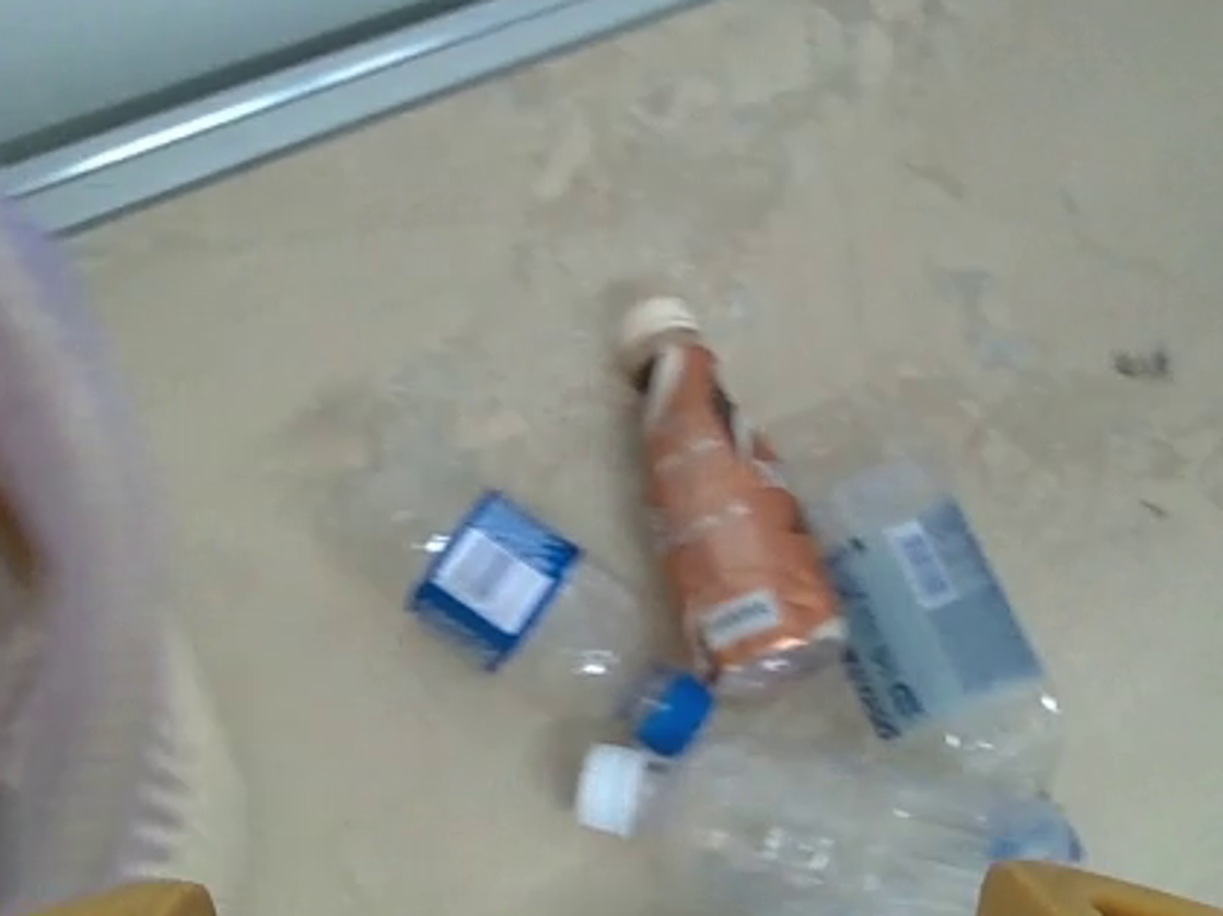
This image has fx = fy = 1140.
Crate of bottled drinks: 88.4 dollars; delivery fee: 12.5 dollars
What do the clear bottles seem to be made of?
plastic

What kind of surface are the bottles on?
a beige, scuffed surface

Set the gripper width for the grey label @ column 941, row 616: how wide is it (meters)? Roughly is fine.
0.06 m

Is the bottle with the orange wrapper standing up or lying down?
lying down

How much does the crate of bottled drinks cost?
88.4 dollars

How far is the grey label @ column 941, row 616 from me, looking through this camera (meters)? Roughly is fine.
0.42 m

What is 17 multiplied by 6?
102

